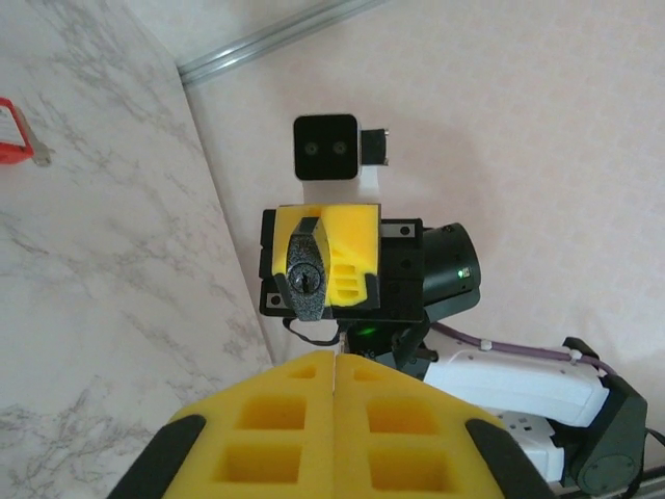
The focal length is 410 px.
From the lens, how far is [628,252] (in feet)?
2.37

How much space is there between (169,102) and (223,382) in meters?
0.50

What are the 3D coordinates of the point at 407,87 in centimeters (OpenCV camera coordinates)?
(15.4, -32.2, 81.6)

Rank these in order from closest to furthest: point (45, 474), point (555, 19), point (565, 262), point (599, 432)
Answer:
1. point (45, 474)
2. point (599, 432)
3. point (565, 262)
4. point (555, 19)

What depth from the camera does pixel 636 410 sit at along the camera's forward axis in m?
0.36

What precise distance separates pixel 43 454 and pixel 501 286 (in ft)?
2.30

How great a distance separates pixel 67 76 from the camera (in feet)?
1.41

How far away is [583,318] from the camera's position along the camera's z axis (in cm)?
72.1

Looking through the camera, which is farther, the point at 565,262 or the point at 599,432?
the point at 565,262

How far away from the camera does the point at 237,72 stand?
87.5 cm

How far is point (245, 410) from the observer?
0.231 feet

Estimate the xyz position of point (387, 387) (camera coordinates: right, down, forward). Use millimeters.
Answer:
(10, 26, 75)

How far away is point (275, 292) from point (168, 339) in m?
0.24

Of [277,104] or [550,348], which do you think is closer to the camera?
[550,348]

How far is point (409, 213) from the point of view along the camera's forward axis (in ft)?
2.57

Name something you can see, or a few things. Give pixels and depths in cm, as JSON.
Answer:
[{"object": "keyhole", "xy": [303, 277], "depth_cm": 13.7}, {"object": "black lock", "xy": [309, 251], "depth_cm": 13.6}]

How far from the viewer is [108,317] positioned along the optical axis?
13.88 inches
